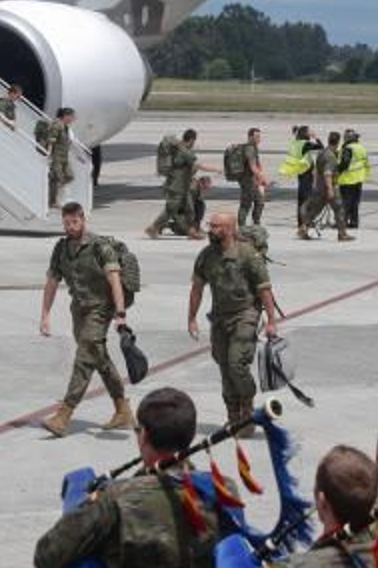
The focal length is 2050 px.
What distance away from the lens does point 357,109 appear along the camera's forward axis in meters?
78.2

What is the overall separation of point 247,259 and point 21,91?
13390mm

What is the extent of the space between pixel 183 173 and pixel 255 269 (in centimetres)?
1251

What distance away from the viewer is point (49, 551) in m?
6.26

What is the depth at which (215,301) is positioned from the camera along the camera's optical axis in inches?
522

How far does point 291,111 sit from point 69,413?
61.9 metres

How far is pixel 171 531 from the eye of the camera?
6.32m

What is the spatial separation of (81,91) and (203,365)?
11.3 metres

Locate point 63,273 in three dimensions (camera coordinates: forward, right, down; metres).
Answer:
(13.87, -0.85, -0.07)

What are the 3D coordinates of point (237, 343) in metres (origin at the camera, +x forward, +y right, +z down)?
(13.12, 0.31, 0.38)

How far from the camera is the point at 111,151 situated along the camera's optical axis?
4456 centimetres

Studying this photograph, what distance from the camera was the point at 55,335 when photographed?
58.7 feet

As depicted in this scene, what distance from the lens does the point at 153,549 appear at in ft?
20.7

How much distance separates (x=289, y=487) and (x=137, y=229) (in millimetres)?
20967

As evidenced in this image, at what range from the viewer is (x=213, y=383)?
52.3ft

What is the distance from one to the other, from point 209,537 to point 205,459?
6.47 metres

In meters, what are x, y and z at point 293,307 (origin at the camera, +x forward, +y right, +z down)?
(20.10, 1.02, 0.23)

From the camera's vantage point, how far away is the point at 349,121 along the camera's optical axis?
66.7m
